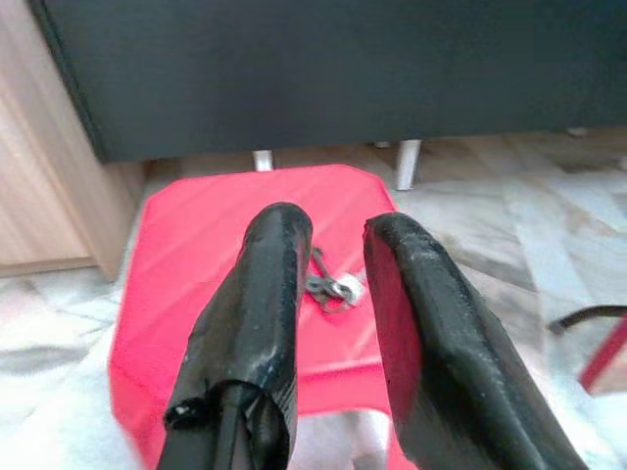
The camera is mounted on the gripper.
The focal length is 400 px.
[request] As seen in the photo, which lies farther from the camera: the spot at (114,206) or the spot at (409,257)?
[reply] spot at (114,206)
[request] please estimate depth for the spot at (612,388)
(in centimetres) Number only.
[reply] 44.4
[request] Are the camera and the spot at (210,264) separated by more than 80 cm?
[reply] no
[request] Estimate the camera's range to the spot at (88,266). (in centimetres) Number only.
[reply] 91.1
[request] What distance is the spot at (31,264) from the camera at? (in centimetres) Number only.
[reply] 82.4
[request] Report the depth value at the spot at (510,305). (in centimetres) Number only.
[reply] 83.2
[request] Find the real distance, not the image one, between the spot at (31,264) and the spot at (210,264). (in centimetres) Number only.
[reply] 69.7
